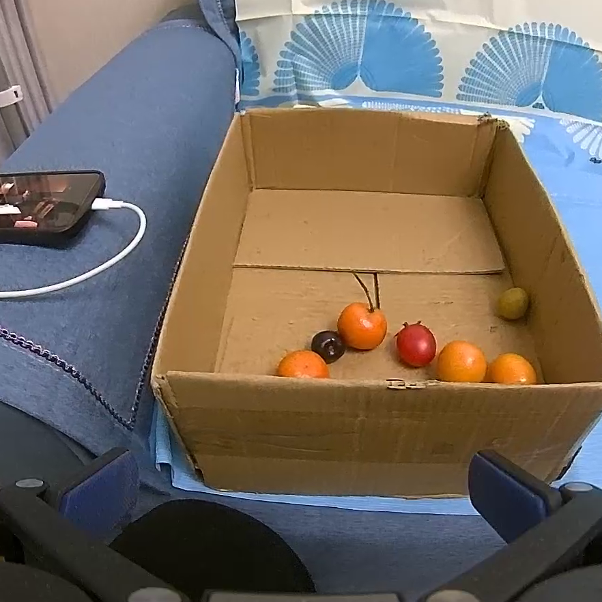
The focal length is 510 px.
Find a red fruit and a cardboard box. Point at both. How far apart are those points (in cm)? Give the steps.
Red fruit: at (416, 347), depth ~ 38.4 cm
Cardboard box: at (314, 196), depth ~ 54.8 cm
Offset across the image ~ 17.8 cm
Depth offset = 54.8 - 38.4 = 16.4 cm
Distance = sqrt(offset across the image**2 + depth offset**2) = sqrt(17.8**2 + 16.4**2) = 24.2 cm
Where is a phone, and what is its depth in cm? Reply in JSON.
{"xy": [11, 208], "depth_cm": 32.4}
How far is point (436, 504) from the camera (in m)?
0.352
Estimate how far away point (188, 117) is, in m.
0.513
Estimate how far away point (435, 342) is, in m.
0.389
